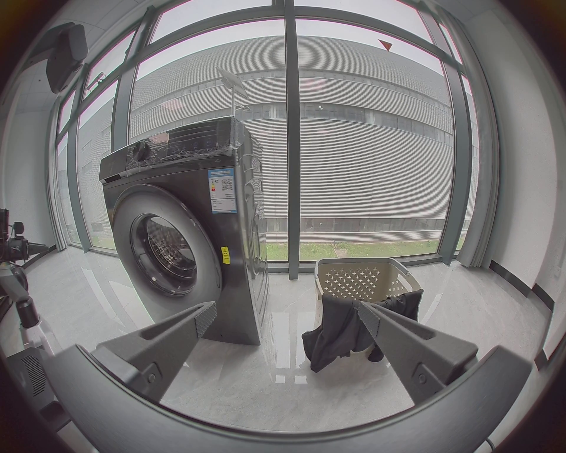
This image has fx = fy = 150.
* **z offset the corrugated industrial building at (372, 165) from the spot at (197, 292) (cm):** 47.0
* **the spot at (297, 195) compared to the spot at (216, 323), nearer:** spot at (216, 323)
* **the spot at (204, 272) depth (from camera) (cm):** 40.2
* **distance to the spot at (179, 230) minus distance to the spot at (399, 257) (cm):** -76.5
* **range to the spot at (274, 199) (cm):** 100.8
